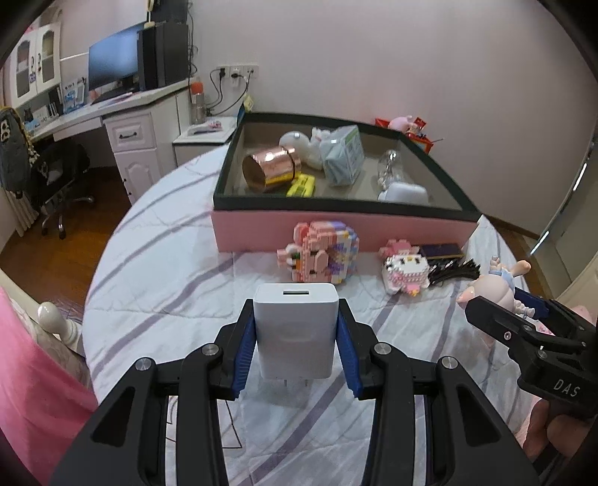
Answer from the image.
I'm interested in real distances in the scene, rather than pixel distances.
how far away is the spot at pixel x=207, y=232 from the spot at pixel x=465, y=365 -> About 10.4 inches.
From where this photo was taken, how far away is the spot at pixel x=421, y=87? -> About 38.7 inches.
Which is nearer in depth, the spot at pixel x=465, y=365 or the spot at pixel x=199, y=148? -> The spot at pixel x=465, y=365.
